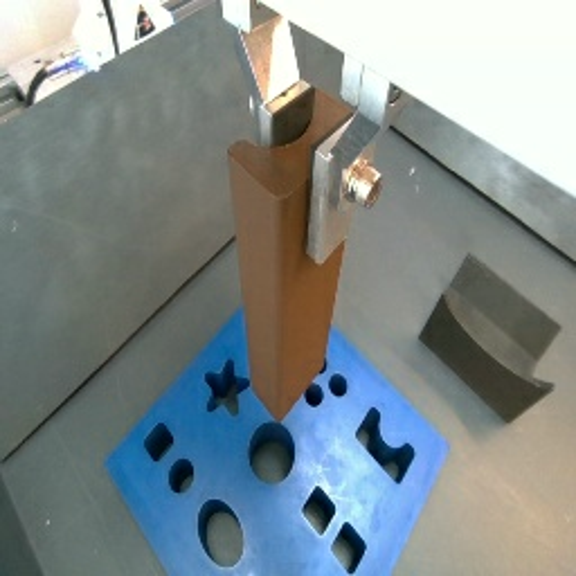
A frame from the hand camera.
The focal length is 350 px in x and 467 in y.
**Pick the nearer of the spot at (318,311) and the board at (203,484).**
the spot at (318,311)

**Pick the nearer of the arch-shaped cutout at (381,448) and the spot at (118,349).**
the arch-shaped cutout at (381,448)

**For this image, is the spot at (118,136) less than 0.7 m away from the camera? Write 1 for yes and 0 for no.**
1

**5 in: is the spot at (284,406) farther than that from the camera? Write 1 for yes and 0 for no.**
1

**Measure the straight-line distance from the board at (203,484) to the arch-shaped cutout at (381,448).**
172 mm

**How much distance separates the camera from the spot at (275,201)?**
123 mm

